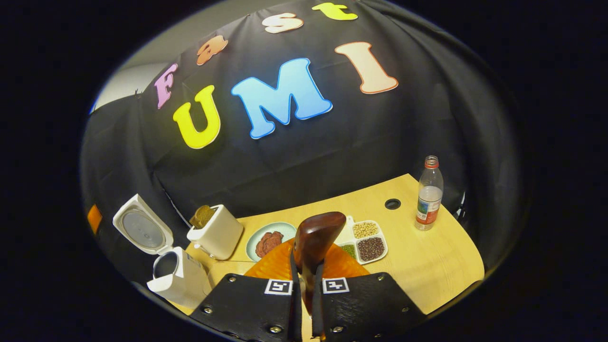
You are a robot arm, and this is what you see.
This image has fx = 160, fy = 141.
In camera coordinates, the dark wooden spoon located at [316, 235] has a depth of 3.2in.
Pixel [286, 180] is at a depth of 24.5in.
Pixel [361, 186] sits 23.4in from the camera.
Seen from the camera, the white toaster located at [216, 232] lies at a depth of 17.3in.
